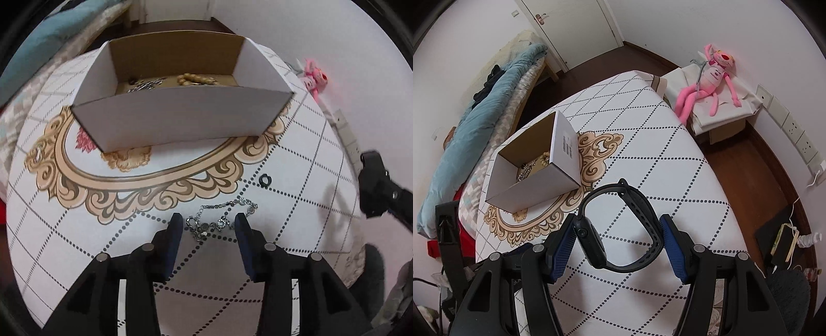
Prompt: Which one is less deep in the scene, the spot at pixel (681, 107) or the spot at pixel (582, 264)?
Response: The spot at pixel (582, 264)

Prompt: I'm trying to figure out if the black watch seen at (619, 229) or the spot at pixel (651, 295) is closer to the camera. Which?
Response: The spot at pixel (651, 295)

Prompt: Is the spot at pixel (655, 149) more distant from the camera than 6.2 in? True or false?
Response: True

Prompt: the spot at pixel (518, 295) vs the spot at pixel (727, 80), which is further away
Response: The spot at pixel (727, 80)

